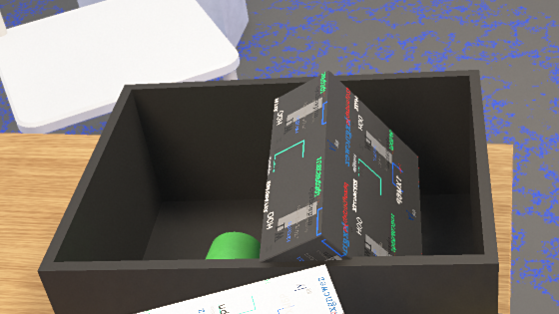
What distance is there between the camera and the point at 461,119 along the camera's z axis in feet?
3.282

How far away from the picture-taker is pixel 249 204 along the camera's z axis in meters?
1.103

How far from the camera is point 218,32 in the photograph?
186.0 cm

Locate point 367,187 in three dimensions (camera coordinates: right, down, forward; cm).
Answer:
(8.2, 2.9, 83.8)

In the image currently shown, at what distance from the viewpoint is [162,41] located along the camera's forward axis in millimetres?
1859

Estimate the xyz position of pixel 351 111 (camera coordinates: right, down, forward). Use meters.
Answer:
(0.070, -0.045, 0.876)

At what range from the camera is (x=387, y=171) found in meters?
0.884

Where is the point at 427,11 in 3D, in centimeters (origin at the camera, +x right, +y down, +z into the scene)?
(45.6, -44.9, 275.6)

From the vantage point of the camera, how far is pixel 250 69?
2618 millimetres

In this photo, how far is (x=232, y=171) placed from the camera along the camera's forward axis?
3.568ft

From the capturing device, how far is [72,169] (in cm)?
121.5

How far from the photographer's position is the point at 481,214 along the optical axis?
78.6 centimetres
